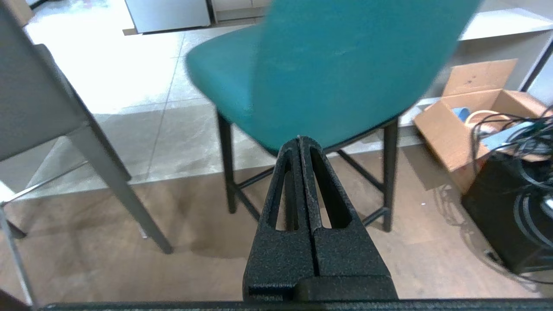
(1) Need depth of pixel [163, 55] from the camera. In centimeters, please. Tell me briefly.
Solution: The depth is 201.1 cm.
(2) Is pixel [111, 104] or is pixel [74, 271] the farther one from the camera? Tell me briefly.
Solution: I think pixel [111, 104].
(3) How far off is pixel [520, 94] from pixel [454, 285]? In centimeters, please. Tell me briefly.
Solution: About 79.5 cm apart.
(4) From where the camera stands, is pixel [245, 169] or pixel [454, 285] closer? Tell me briefly.
Solution: The nearer one is pixel [454, 285].
